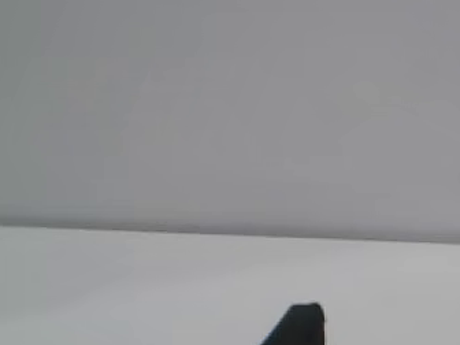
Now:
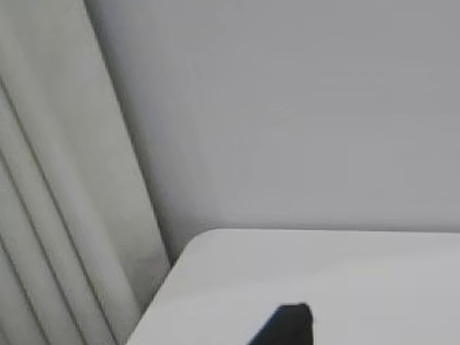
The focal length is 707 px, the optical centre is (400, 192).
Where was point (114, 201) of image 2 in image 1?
out of view
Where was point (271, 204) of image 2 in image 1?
out of view
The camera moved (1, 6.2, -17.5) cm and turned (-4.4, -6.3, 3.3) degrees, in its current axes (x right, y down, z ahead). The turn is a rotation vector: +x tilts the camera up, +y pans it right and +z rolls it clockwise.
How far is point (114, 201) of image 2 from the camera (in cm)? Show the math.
Match in image 1: out of view, so can't triangulate
Depth ≈ 60.1 cm
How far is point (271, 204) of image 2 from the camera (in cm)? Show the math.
Match in image 1: out of view, so can't triangulate
Depth ≈ 64.1 cm
